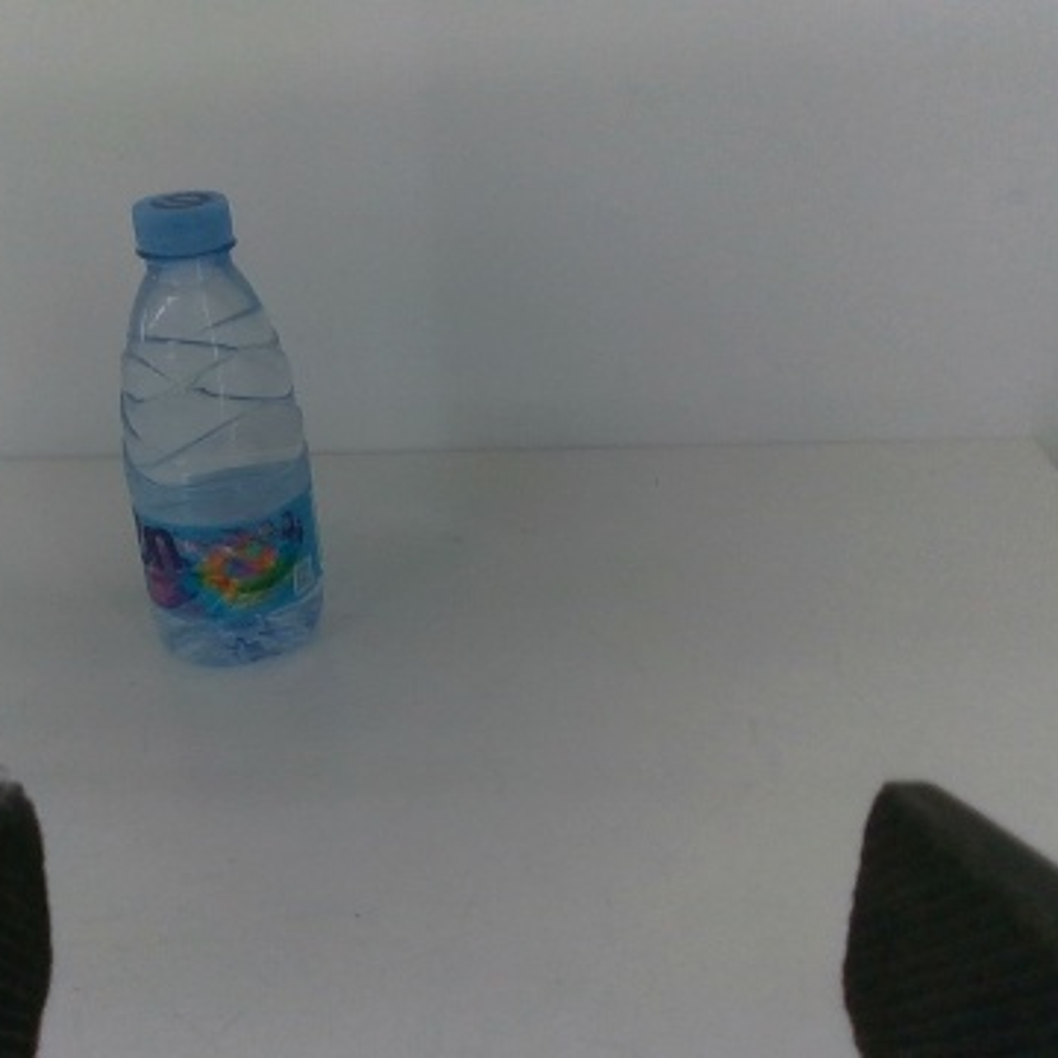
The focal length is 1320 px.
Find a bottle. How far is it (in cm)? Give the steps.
Position in the image: (218, 474)
Endpoints: (171, 196), (250, 659)
Apparent size = sqrt((250 - 171)^2 + (659 - 196)^2) = 470 px
Actual size ≈ 16.4 cm
Depth = focal length * actual size / apparent size = 1320 * 16.4 / 470 = 46.1 cm
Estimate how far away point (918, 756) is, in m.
0.41
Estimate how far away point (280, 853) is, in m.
0.39
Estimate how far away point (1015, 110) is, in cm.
55.8
